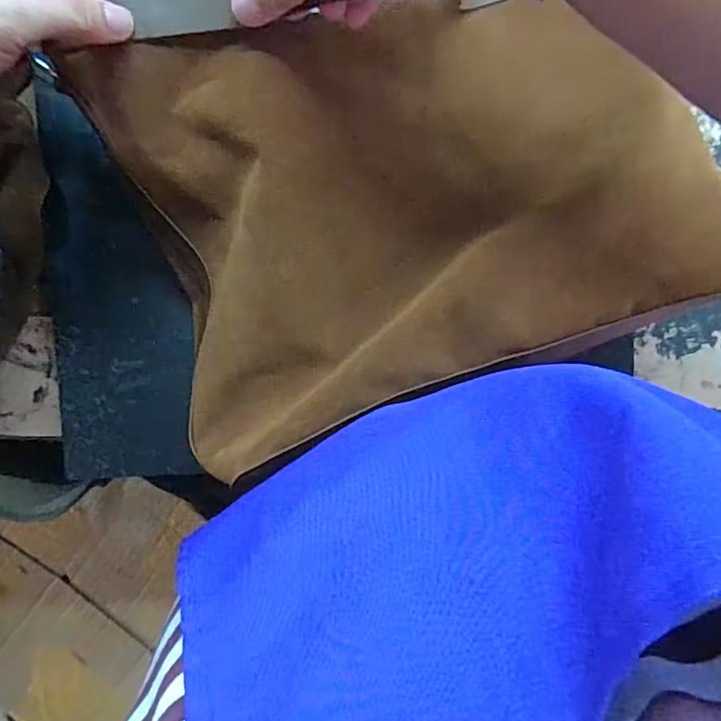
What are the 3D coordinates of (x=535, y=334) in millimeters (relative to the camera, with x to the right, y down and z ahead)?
(94, -14, 297)

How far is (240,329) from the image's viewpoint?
313 millimetres

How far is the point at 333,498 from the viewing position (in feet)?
0.731

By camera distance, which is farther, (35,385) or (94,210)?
(35,385)

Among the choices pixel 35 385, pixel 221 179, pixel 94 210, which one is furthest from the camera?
pixel 35 385

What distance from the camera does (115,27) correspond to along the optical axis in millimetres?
253

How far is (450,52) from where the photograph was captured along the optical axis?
0.311 meters

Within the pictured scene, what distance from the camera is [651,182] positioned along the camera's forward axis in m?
0.308

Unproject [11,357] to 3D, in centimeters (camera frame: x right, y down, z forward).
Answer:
(-26.4, -0.3, 41.5)

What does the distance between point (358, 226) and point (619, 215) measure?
0.145 m

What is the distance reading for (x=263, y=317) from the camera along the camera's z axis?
0.309 m

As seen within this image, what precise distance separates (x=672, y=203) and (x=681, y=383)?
0.163 m

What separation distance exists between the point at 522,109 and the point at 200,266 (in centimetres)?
21.3

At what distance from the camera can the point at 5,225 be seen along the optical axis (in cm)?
37.1

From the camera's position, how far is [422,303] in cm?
29.5

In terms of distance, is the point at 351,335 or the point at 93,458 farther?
the point at 93,458

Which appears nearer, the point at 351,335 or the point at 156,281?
the point at 351,335

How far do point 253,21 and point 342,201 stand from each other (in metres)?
0.094

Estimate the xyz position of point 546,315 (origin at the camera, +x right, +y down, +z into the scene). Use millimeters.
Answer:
(100, -25, 300)

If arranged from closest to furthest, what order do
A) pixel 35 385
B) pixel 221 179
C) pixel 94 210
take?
1. pixel 221 179
2. pixel 94 210
3. pixel 35 385

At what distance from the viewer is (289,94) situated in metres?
0.278

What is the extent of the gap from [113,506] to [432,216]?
55.2 centimetres

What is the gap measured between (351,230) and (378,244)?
1.9 centimetres
